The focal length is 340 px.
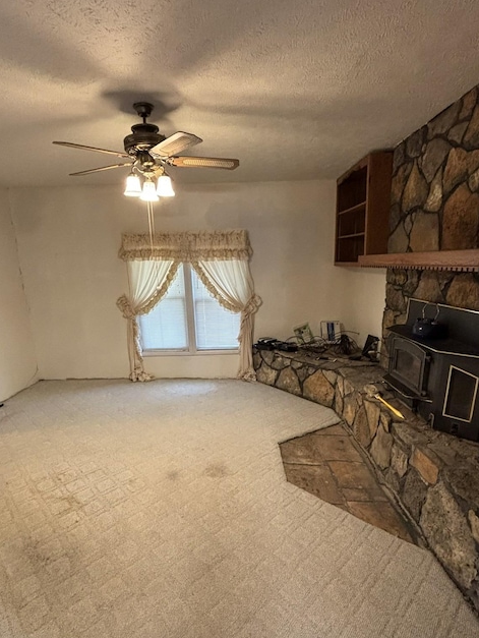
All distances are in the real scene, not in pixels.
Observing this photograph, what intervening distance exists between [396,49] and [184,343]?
3565mm

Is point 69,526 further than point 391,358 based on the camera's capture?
No

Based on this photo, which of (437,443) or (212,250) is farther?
(212,250)

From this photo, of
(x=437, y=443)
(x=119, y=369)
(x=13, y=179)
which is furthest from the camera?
(x=119, y=369)

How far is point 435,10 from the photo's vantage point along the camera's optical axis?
1511 mm

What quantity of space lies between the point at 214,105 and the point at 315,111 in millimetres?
668

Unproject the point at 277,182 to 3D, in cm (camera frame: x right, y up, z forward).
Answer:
(44, 159, 436)

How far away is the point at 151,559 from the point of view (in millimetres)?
1667

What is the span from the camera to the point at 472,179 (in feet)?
7.34

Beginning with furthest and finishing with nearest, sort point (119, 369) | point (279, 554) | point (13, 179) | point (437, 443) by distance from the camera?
point (119, 369) → point (13, 179) → point (437, 443) → point (279, 554)

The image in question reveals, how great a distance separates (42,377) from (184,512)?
359 cm

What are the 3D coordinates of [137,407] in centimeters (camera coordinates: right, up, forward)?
(-117, -104, 368)

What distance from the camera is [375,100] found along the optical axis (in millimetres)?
2287

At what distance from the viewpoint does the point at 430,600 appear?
1.47 m

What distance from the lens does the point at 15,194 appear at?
4264 millimetres

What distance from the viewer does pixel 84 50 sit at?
1.62m

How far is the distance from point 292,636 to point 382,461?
57.1 inches

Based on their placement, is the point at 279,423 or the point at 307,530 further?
the point at 279,423

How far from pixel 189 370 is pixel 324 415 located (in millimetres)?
1971

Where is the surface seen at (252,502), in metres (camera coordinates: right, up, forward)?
(0.09, -1.25, 2.13)

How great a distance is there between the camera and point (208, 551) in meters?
1.73

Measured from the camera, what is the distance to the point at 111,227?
4.37 meters

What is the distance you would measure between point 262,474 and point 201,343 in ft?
7.90
